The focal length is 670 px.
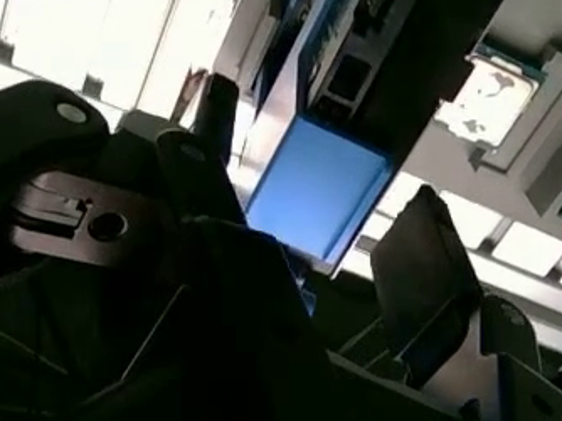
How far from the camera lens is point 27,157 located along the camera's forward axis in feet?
0.298

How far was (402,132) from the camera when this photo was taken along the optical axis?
0.423 ft

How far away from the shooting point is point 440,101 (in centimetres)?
12.6

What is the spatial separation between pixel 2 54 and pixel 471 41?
0.738 feet

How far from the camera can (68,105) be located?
0.106 m

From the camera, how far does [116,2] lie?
26.9 cm

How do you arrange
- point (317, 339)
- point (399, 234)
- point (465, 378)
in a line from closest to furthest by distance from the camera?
point (317, 339), point (465, 378), point (399, 234)

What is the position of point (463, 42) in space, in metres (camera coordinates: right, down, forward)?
(0.033, -0.030, 0.120)

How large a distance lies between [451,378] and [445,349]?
0.013 meters

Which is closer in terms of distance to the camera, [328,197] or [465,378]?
[465,378]

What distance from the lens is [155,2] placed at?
0.269m

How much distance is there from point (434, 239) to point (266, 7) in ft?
0.485

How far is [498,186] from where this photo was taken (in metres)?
0.296

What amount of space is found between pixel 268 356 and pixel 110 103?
0.774ft

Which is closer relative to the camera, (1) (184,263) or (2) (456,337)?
(1) (184,263)

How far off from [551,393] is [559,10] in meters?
0.205

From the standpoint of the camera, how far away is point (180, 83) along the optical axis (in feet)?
0.941

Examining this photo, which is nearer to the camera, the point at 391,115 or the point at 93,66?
the point at 391,115

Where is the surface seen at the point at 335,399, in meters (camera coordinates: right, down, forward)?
(0.006, 0.021, 0.075)

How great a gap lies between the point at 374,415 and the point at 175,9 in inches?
8.70

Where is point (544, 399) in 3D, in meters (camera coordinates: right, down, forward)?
(0.038, 0.027, 0.097)

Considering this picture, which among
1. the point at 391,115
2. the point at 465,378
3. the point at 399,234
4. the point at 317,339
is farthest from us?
the point at 399,234

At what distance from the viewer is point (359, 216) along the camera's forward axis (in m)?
0.134
